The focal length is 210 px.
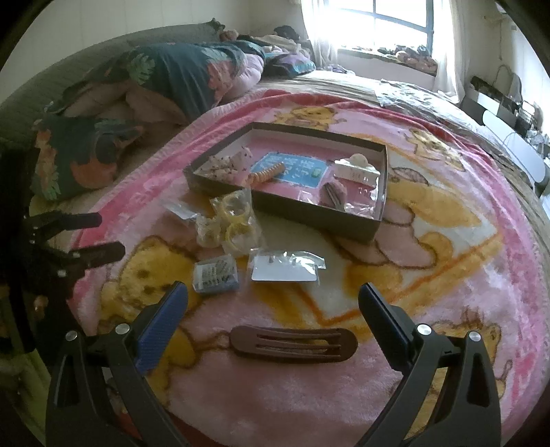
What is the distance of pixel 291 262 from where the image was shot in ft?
0.717

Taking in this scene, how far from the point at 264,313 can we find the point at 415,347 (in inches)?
5.95

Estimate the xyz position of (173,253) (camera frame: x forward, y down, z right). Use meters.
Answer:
(0.246, 0.035, -0.127)

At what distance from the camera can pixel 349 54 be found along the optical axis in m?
1.855

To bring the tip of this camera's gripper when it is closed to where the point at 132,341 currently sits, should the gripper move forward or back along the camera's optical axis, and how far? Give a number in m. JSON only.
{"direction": "back", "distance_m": 0.069}

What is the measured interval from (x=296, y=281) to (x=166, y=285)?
0.146 meters

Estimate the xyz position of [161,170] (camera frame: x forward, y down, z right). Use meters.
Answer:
(0.406, -0.121, -0.245)

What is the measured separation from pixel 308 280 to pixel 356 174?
201mm

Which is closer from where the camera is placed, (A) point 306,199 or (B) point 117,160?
(A) point 306,199

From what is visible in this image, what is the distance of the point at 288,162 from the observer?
1.204 feet

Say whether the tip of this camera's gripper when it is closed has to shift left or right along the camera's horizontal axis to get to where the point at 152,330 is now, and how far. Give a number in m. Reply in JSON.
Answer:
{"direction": "left", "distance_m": 0.052}

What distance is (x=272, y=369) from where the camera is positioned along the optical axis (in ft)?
0.503

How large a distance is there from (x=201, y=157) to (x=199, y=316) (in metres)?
0.272

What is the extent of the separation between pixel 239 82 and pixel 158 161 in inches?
19.21

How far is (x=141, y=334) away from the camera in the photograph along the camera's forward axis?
0.064 meters

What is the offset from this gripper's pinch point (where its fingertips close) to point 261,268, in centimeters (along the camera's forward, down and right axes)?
(8.7, 0.7, -1.3)

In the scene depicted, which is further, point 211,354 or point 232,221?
point 232,221

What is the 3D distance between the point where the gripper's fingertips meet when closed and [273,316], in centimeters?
7.6

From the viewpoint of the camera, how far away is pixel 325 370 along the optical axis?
0.148 m

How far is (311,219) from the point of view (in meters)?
0.258

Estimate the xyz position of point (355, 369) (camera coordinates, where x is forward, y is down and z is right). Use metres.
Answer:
(0.144, 0.127, 0.073)

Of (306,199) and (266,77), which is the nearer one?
(306,199)

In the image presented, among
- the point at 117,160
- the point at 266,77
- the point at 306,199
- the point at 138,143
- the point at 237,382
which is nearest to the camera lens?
the point at 237,382

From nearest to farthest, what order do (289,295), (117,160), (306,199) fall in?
1. (289,295)
2. (306,199)
3. (117,160)

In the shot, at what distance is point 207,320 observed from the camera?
184mm

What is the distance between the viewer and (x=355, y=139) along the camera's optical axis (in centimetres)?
37.0

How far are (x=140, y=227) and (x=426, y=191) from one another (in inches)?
19.45
